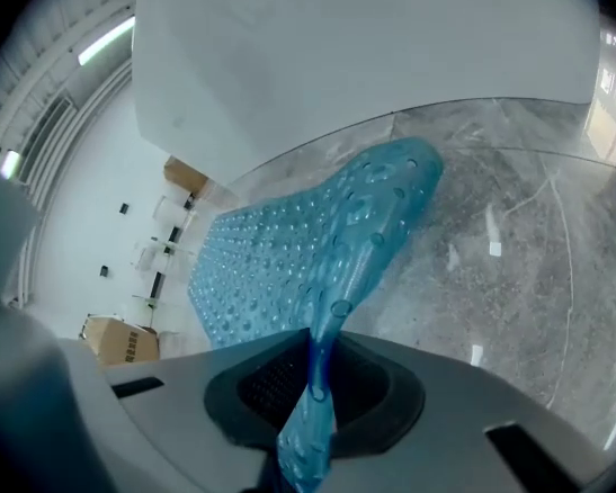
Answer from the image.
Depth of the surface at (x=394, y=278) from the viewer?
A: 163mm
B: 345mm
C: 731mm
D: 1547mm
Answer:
A
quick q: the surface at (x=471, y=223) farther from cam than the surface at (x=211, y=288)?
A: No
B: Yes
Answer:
A
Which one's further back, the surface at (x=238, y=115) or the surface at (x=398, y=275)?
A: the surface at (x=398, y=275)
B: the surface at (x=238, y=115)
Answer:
B
